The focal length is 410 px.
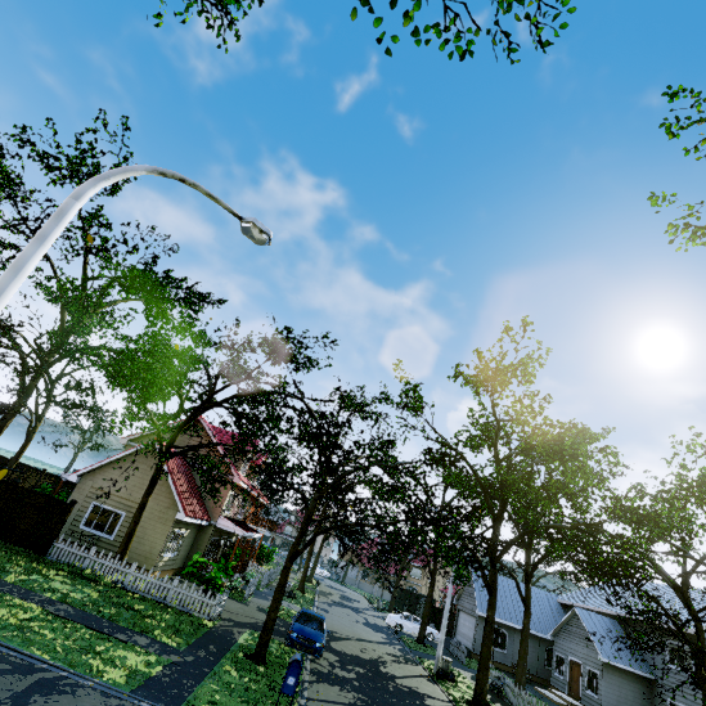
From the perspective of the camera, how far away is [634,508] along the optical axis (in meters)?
16.8

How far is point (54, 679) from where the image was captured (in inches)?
357

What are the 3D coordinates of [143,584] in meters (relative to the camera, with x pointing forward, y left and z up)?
(18.91, 9.82, -10.88)

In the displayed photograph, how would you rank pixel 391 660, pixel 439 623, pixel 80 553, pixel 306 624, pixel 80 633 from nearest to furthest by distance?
pixel 80 633, pixel 80 553, pixel 306 624, pixel 391 660, pixel 439 623

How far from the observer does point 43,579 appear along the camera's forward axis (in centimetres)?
1500

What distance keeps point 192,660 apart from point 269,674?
2.77 meters

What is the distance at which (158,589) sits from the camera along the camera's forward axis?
62.5ft

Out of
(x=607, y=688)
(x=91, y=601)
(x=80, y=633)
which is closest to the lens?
(x=80, y=633)

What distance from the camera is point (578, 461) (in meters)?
20.5

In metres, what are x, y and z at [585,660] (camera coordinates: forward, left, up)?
(27.55, -15.39, -20.44)

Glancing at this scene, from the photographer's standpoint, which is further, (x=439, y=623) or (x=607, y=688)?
(x=439, y=623)

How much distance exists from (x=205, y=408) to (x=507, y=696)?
2276 cm

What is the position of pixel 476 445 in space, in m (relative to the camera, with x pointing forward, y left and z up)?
(23.60, -7.00, -5.34)

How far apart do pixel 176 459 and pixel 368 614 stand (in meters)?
26.9

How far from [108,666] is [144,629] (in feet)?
12.4

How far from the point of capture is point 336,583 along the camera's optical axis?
63657 millimetres

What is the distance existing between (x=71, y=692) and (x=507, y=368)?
664 inches

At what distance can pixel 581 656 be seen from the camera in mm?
28006

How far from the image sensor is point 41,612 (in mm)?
12048

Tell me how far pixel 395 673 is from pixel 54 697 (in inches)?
681

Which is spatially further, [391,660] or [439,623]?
[439,623]

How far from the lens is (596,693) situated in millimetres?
25850
